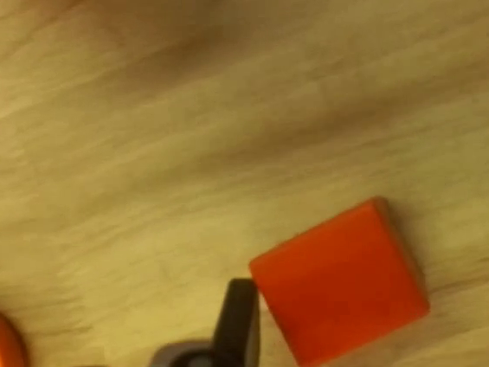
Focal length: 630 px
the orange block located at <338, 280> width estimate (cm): 3.6
